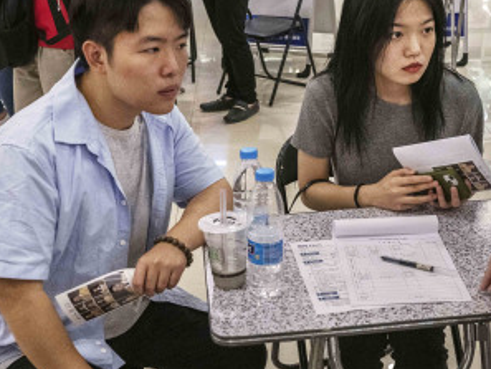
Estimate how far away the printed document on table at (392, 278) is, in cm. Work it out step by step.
Opposite edges: (345, 283), (460, 274)
True span ~ 25.0 cm
Apparent span = sqrt((460 - 345)**2 + (283 - 274)**2) = 115 px
Focal length ~ 840 px
Depth = focal length * true span / apparent span = 840 * 25.0 / 115 = 182.6 cm
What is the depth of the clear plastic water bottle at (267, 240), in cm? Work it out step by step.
Opposite edges: (265, 167), (265, 298)
True span ~ 28.5 cm
Apparent span = 298 - 167 = 131 px
Depth = focal length * true span / apparent span = 840 * 28.5 / 131 = 182.7 cm
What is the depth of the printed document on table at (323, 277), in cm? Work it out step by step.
Opposite edges: (313, 241), (337, 313)
True span ~ 16.4 cm
Apparent span = sqrt((337 - 313)**2 + (313 - 241)**2) = 76 px
Depth = focal length * true span / apparent span = 840 * 16.4 / 76 = 181.3 cm
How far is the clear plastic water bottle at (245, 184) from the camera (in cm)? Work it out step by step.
Opposite edges: (251, 146), (237, 212)
True span ~ 17.4 cm
Apparent span = sqrt((251 - 237)**2 + (212 - 146)**2) = 67 px
Depth = focal length * true span / apparent span = 840 * 17.4 / 67 = 218.1 cm
